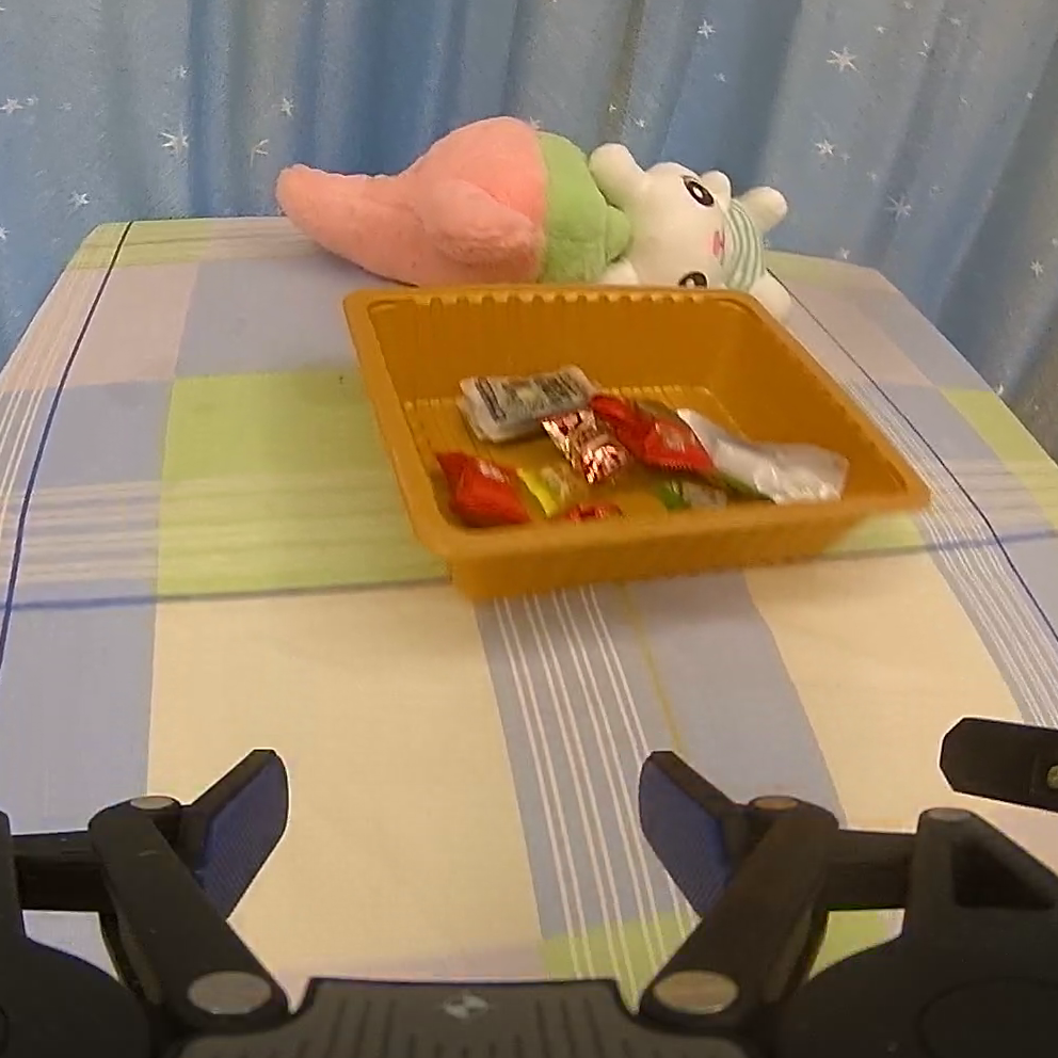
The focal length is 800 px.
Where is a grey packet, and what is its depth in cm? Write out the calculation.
Location: (522, 397)
Edges: (462, 413), (588, 399)
Size in the image = sqrt((588 - 462)^2 + (413 - 399)^2) = 127 px
True size ≈ 7.5 cm
Distance from the camera = focal length * true size / size in the image = 800 * 7.5 / 127 = 47.2 cm
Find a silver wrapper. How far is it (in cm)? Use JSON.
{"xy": [779, 461], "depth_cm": 41.0}
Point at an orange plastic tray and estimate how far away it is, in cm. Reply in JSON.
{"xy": [824, 409], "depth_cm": 42.5}
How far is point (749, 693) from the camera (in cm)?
35.8
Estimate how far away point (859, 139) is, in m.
0.676
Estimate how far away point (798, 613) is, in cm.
39.5
